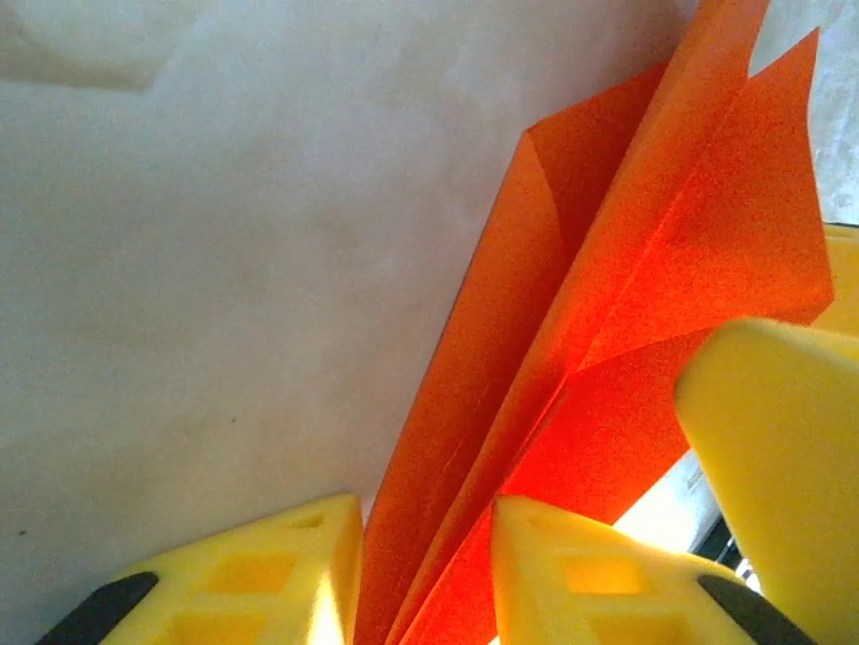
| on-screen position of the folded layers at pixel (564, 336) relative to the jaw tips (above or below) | above |
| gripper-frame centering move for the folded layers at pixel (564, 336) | 2.8 cm right, 2.3 cm up |
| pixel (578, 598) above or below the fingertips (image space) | below |
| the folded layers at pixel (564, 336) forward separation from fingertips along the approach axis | 2.7 cm |
